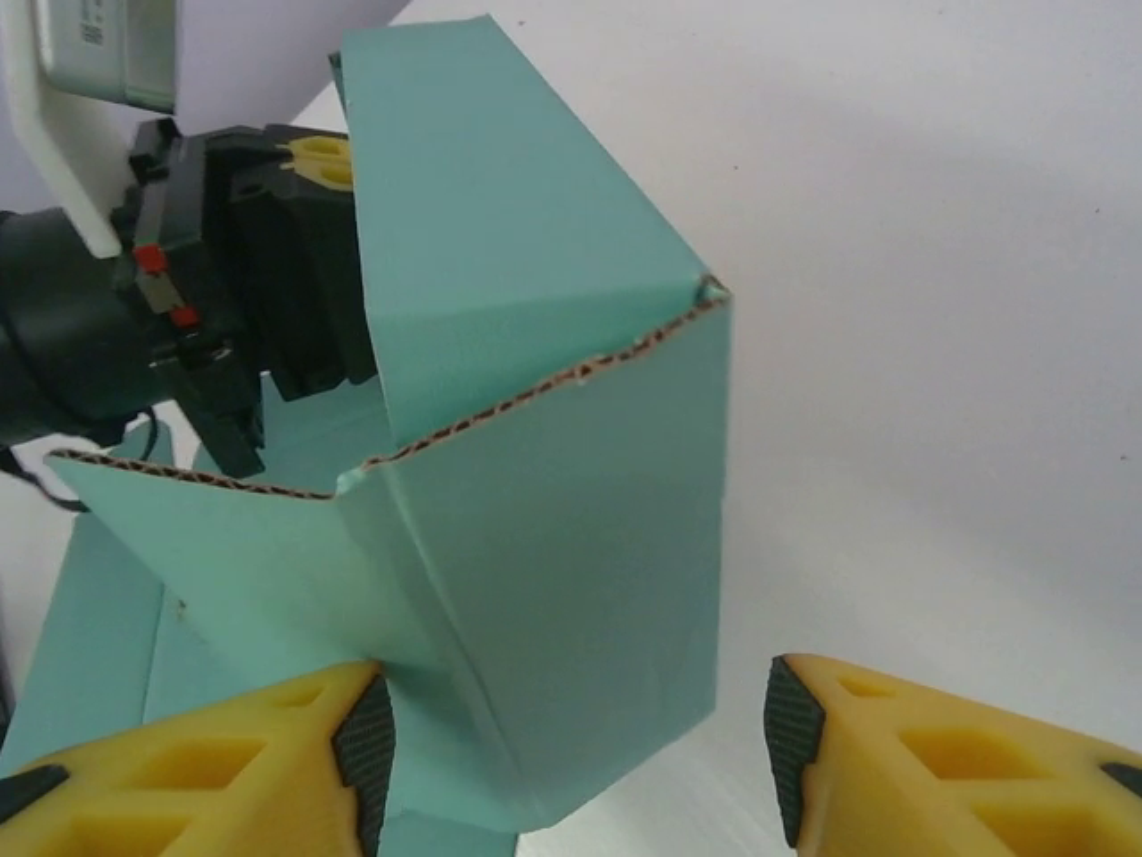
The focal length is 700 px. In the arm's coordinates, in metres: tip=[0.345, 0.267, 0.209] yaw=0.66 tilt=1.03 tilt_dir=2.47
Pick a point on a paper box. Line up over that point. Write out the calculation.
Paper box: at (518, 552)
Going straight down, the gripper lands at: (630, 714)
Offset right in the picture ≈ -0.001 m
Offset up in the picture ≈ 0.013 m
Picture right, in the arm's axes = (cos(yaw), sin(yaw)) = (cos(0.66), sin(0.66)) = (0.790, 0.613)
Picture up, in the arm's axes = (-sin(yaw), cos(yaw)) = (-0.613, 0.790)
Move = offset right × picture right + offset up × picture up = -0.001 × (0.790, 0.613) + 0.013 × (-0.613, 0.790) = (-0.009, 0.010) m
New position = tip + move = (0.345, 0.267) + (-0.009, 0.010) = (0.336, 0.277) m
Length of the move = √((-0.009)² + 0.010²) = 0.013 m
Lined up before moving (within 0.02 m)? 0.013 < 0.02, so yes
